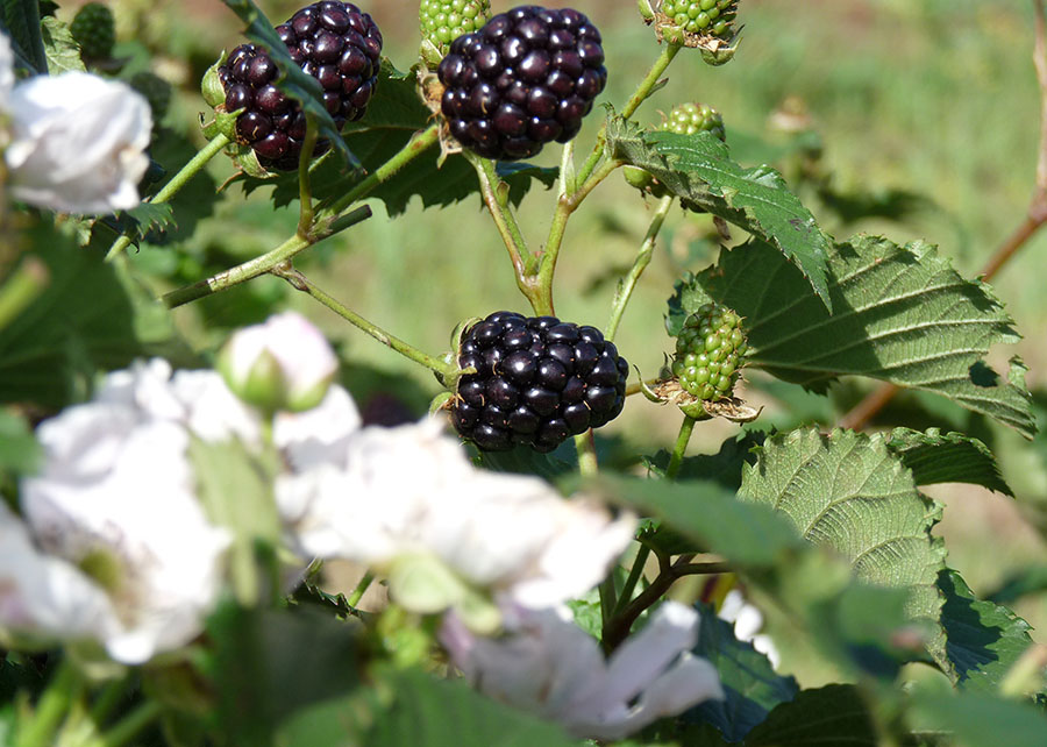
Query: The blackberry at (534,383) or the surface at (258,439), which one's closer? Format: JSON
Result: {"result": "surface at (258,439)"}
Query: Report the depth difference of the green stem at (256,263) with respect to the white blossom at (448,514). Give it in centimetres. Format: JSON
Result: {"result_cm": 8.1}
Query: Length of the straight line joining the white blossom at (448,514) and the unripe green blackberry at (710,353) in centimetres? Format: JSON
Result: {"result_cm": 11.0}
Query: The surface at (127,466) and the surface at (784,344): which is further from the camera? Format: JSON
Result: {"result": "surface at (784,344)"}
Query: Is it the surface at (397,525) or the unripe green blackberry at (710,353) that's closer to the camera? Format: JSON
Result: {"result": "surface at (397,525)"}
